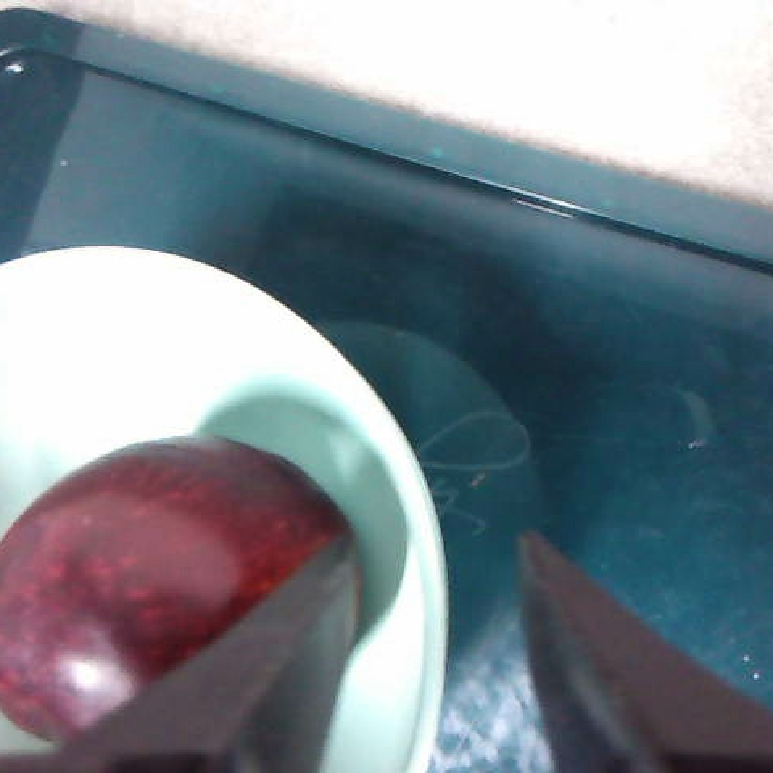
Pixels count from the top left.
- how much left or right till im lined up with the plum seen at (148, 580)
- 4.3cm to the left
